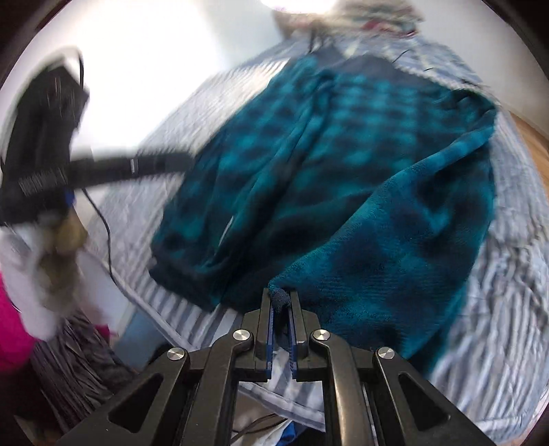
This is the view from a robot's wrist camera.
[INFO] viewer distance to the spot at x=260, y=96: 35 cm
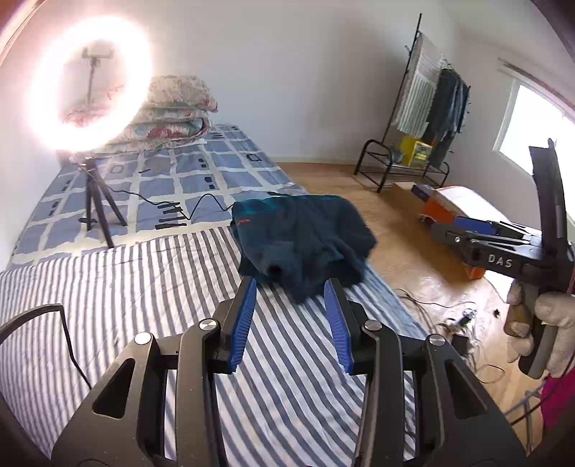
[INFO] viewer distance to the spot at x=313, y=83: 152 cm
